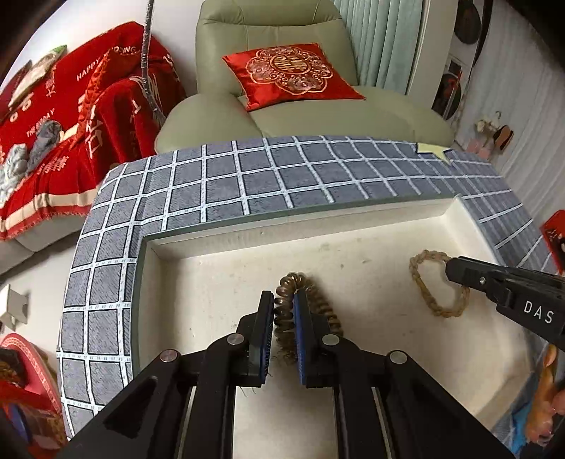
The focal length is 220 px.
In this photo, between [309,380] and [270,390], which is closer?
[309,380]

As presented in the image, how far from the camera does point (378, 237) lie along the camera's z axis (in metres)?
0.172

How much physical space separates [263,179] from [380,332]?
0.176m

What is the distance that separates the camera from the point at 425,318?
0.434ft

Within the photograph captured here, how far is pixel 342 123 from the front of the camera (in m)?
0.503

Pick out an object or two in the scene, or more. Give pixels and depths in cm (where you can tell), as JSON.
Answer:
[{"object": "green armchair", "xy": [300, 106], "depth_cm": 55.7}, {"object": "shallow white tray", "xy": [226, 240], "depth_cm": 15.0}, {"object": "red cushion", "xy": [290, 70], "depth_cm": 56.8}, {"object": "blue checked cloth", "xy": [247, 176], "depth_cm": 22.0}, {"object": "tan braided bracelet", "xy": [424, 282]}, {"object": "brown coiled bracelet", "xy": [325, 310]}]

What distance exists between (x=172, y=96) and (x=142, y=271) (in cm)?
113.7

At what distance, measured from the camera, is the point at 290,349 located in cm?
11.6

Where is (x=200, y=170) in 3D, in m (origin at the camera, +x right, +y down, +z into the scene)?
(-0.097, -0.081, 0.226)

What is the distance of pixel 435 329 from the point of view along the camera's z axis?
0.127 m

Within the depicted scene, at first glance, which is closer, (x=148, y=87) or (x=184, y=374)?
(x=184, y=374)

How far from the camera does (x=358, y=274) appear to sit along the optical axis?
15.3 centimetres

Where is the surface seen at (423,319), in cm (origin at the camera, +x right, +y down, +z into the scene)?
(10.4, 5.9, 13.2)

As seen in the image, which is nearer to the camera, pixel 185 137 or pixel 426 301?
pixel 426 301

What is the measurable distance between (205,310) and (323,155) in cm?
21.5

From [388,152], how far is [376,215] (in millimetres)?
163

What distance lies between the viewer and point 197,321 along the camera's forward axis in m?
0.129

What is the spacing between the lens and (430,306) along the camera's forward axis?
5.38 inches
